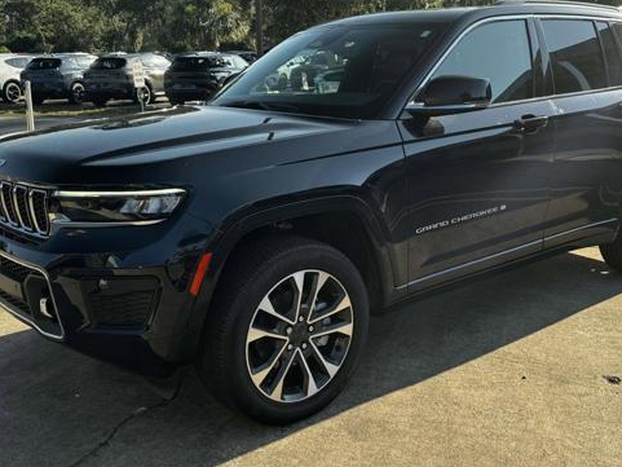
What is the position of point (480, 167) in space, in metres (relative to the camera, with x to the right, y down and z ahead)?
(0.87, -0.34, 3.53)

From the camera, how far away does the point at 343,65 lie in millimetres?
3733

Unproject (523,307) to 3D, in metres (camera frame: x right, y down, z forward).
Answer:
(1.35, 0.47, 4.39)

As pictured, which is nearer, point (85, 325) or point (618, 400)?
point (85, 325)

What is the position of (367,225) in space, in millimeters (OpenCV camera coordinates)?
(255, -35, 3120)

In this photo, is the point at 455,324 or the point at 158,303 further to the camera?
the point at 455,324

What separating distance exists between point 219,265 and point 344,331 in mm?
741

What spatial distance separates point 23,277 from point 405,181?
1675 millimetres

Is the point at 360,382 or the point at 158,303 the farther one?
the point at 360,382

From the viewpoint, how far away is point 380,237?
10.4 ft

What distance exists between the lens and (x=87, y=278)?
2632 mm

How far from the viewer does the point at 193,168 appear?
2.69m

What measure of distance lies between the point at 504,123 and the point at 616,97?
45.1 inches

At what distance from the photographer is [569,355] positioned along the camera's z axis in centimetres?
372

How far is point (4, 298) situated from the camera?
10.3ft

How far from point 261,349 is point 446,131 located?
1.37 meters

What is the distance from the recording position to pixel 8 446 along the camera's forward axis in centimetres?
300

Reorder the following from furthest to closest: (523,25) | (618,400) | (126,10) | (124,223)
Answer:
(126,10), (523,25), (618,400), (124,223)

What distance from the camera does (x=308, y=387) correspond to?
311cm

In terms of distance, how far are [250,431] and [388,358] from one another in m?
0.95

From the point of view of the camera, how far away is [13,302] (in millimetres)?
3051

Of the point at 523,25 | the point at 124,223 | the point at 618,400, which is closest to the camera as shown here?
the point at 124,223

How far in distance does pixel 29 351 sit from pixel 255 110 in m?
1.79
